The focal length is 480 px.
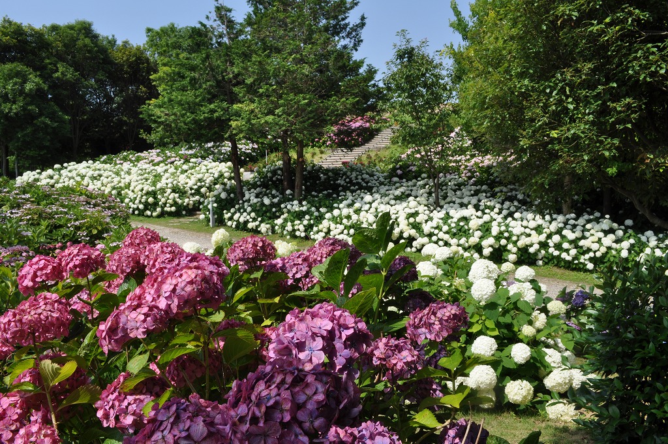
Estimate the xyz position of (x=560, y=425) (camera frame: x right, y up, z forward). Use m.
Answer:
(1.58, -1.42, 3.33)

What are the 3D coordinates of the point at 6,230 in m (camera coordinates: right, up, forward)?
(-3.81, -0.09, 5.54)

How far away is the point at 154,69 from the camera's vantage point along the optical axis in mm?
33125

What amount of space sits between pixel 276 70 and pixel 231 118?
1.79 m

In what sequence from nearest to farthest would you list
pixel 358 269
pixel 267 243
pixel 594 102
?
pixel 358 269 < pixel 267 243 < pixel 594 102

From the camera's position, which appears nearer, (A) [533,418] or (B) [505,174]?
(A) [533,418]

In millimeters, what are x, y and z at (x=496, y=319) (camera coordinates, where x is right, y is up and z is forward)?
(1235, -740, 3605)

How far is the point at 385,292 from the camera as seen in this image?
1873 millimetres

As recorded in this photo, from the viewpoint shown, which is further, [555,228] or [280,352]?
[555,228]

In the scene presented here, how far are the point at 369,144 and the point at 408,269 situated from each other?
20571 mm

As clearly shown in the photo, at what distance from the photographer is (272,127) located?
10938 mm

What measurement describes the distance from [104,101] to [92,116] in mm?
1616

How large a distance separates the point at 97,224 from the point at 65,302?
17.6ft

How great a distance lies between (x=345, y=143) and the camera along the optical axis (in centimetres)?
1248

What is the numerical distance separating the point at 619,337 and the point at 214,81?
11358 millimetres

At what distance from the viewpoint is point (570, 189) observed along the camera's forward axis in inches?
347

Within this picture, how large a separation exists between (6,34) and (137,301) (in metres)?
32.7

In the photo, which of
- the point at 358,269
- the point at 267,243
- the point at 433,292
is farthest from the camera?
the point at 433,292

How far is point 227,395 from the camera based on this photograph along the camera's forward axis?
41.3 inches

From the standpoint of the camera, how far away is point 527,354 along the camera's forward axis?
346cm

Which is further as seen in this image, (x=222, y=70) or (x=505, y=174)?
(x=222, y=70)

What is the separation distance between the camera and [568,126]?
770 centimetres

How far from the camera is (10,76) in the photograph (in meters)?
23.9
